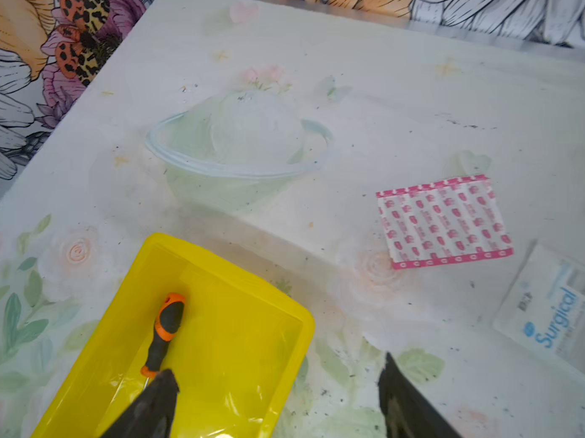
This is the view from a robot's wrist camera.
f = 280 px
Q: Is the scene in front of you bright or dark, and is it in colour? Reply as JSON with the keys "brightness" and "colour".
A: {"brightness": "bright", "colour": true}
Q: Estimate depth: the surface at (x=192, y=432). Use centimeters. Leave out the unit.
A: 27.0
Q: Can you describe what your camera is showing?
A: A floral-patterned surface holds a yellow bin with an orange-and-black screwdriver in it, a clear greenish object with a rim, a pink-patterned packet and a white packet with blue lettering, with dark gripper tips at the bottom edge.
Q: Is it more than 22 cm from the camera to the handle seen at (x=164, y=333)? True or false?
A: True.
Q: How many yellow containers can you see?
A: There is one yellow container.
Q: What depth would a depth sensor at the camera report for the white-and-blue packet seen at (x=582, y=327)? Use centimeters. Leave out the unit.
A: 26.3
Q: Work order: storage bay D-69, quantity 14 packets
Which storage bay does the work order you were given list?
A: Bay D-69
